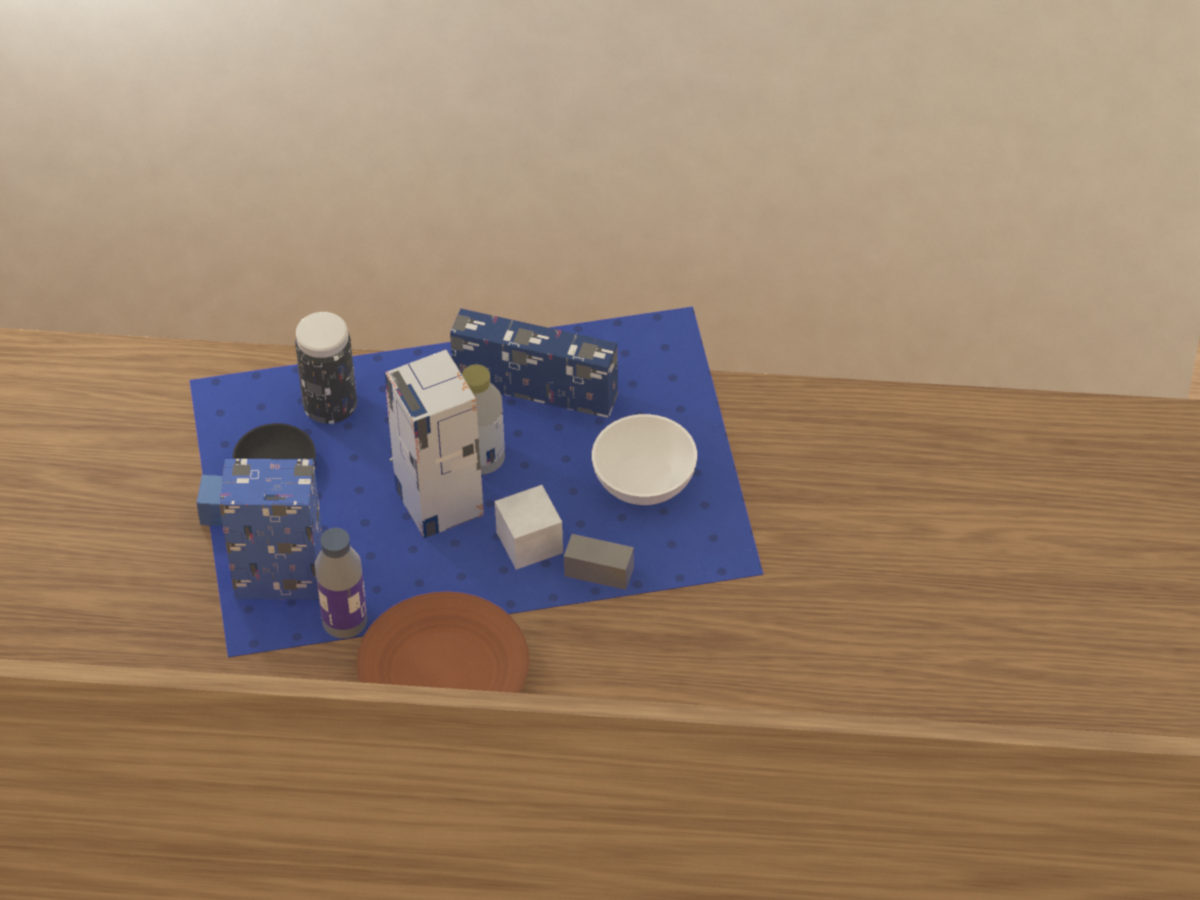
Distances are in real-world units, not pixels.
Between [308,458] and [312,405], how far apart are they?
0.062 metres

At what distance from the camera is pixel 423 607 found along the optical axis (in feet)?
12.029

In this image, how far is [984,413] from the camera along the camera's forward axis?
3846 millimetres

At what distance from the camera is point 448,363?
3.637 meters

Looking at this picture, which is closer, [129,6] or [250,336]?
[129,6]

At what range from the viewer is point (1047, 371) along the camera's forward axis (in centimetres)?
434.3

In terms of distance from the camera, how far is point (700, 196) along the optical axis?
4149 mm

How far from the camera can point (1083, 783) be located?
10.489 feet

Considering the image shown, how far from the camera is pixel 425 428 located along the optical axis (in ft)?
11.829

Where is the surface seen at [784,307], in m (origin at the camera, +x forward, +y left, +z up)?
(4.293, -0.229, 0.177)

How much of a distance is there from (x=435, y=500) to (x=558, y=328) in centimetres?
32.4

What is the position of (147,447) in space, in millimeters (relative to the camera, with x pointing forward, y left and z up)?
(3833, 502, 3)

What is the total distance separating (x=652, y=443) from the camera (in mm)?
3806

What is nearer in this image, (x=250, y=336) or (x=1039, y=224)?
(x=1039, y=224)

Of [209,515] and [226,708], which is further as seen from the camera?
[209,515]

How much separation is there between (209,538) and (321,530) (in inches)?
5.54

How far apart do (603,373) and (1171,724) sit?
72.5cm
